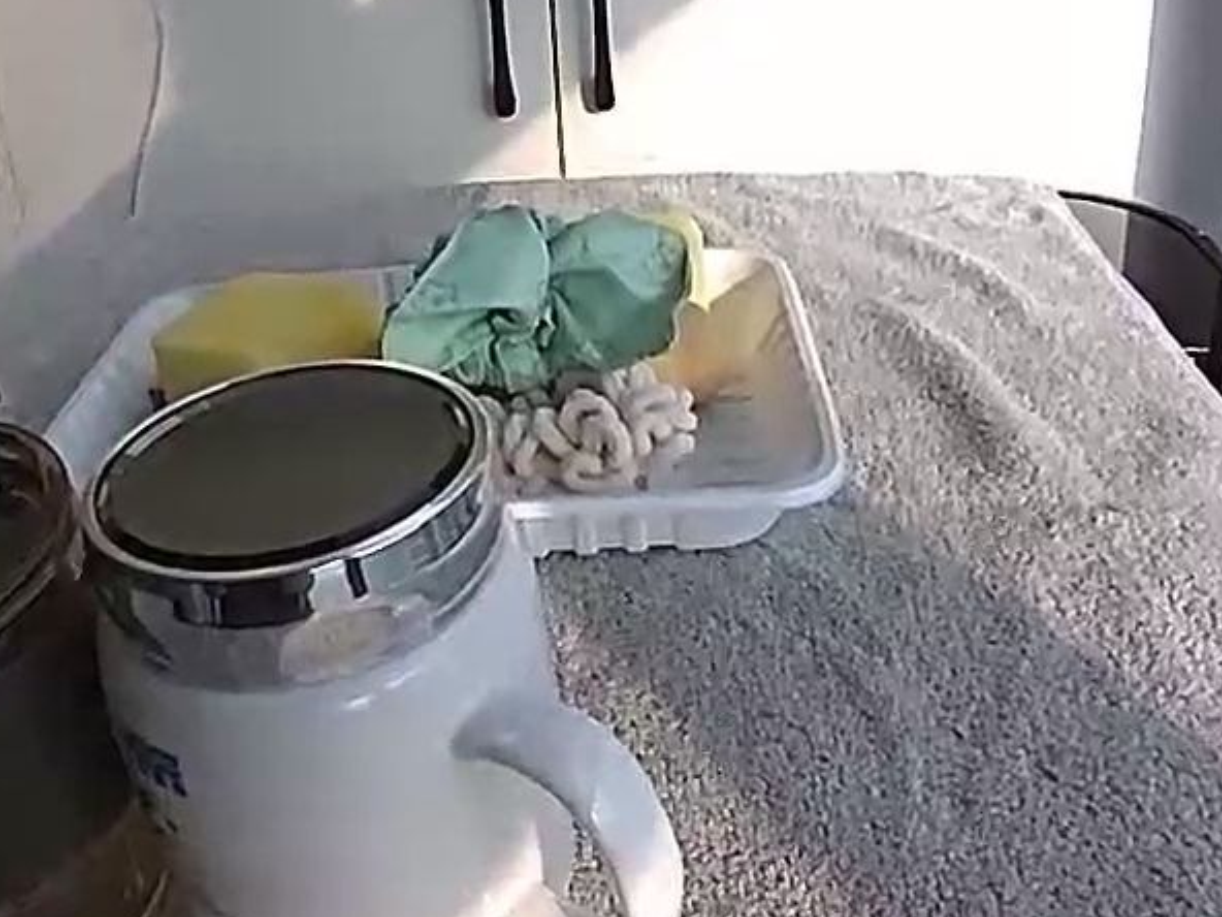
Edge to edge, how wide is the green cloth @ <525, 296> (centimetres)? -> The green cloth @ <525, 296>: about 5.8 cm.
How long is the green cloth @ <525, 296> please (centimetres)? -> Looks like 8.7 cm.
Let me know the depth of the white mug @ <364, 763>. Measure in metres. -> About 0.208 m from the camera.
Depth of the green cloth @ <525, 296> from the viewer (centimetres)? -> The depth is 38.2 cm.
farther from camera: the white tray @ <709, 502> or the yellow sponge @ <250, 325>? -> The farther one is the yellow sponge.
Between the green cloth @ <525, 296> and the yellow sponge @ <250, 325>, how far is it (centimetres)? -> My estimate is 10.9 cm.
